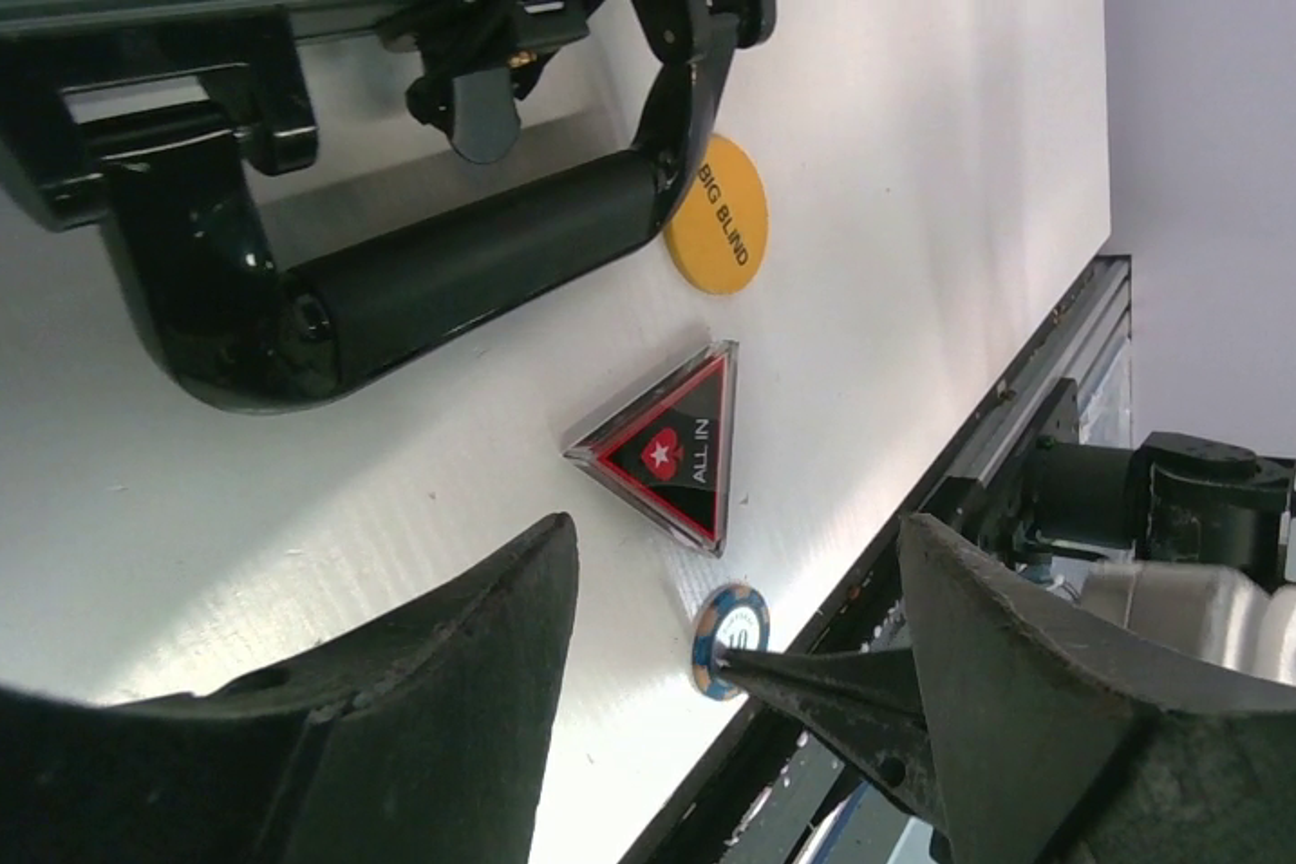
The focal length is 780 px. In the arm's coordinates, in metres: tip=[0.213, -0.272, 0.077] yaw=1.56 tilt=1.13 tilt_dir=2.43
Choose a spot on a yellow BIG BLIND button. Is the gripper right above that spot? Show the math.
Yellow BIG BLIND button: at (718, 226)
Going straight down, the gripper lands at: (508, 490)
Offset right in the image ≈ 0.077 m
Offset up in the image ≈ 0.072 m
Image right, in the arm's axes = (cos(yaw), sin(yaw)) = (cos(1.56), sin(1.56)) = (0.011, 1.000)
Image up, in the arm's axes = (-sin(yaw), cos(yaw)) = (-1.000, 0.011)
Move = offset right × image right + offset up × image up = 0.077 × (0.011, 1.000) + 0.072 × (-1.000, 0.011) = (-0.071, 0.078) m
Target = tip + move = (0.213, -0.272) + (-0.071, 0.078) = (0.142, -0.194) m
Distance to move = √((-0.071)² + 0.078²) = 0.105 m
Lined up (within 0.02 m)? 0.105 ≥ 0.02, so no
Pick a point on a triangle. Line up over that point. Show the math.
Triangle: at (655, 452)
Going straight down, the gripper lands at: (508, 490)
Offset right in the image ≈ 0.045 m
Offset up in the image ≈ 0.004 m
Image right, in the arm's axes = (cos(yaw), sin(yaw)) = (cos(1.56), sin(1.56)) = (0.011, 1.000)
Image up, in the arm's axes = (-sin(yaw), cos(yaw)) = (-1.000, 0.011)
Move = offset right × image right + offset up × image up = 0.045 × (0.011, 1.000) + 0.004 × (-1.000, 0.011) = (-0.004, 0.045) m
Target = tip + move = (0.213, -0.272) + (-0.004, 0.045) = (0.209, -0.227) m
Distance to move = √((-0.004)² + 0.045²) = 0.045 m
Lined up before the move (within 0.02 m)? 0.045 ≥ 0.02, so no
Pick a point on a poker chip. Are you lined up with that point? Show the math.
Poker chip: at (734, 613)
Going straight down, the gripper lands at: (508, 490)
Offset right in the image ≈ 0.092 m
Offset up in the image ≈ -0.058 m
Image right, in the arm's axes = (cos(yaw), sin(yaw)) = (cos(1.56), sin(1.56)) = (0.011, 1.000)
Image up, in the arm's axes = (-sin(yaw), cos(yaw)) = (-1.000, 0.011)
Move = offset right × image right + offset up × image up = 0.092 × (0.011, 1.000) + (-0.058) × (-1.000, 0.011) = (0.059, 0.091) m
Target = tip + move = (0.213, -0.272) + (0.059, 0.091) = (0.272, -0.181) m
Distance to move = √(0.059² + 0.091²) = 0.108 m
Lined up (within 0.02 m)? 0.108 ≥ 0.02, so no
